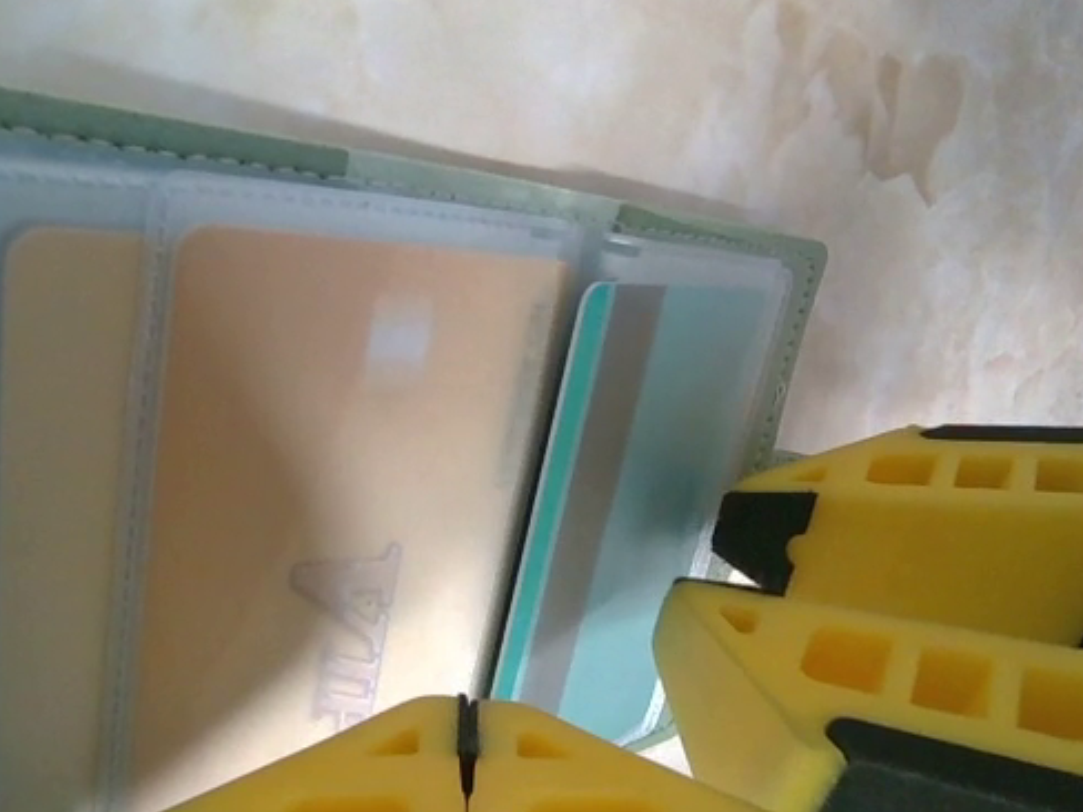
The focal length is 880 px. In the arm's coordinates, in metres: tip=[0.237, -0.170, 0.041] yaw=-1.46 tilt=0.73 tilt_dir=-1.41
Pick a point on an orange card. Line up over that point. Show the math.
Orange card: at (322, 442)
Spot straight below the gripper: (336, 635)
Error right in the image ~ 0.000 m
Error up in the image ~ 0.027 m
Image right, in the arm's axes = (cos(yaw), sin(yaw)) = (cos(-1.46), sin(-1.46)) = (0.111, -0.994)
Image up, in the arm's axes = (-sin(yaw), cos(yaw)) = (0.994, 0.111)
Move = error right * image right + error up * image up = 0.000 * (0.111, -0.994) + 0.027 * (0.994, 0.111) = (0.027, 0.003) m
Target = tip + move = (0.237, -0.170) + (0.027, 0.003) = (0.264, -0.167) m
Distance to move = sqrt(0.027**2 + 0.003**2) = 0.027 m
Lined up already (within 0.02 m)? 0.027 >= 0.02, so no
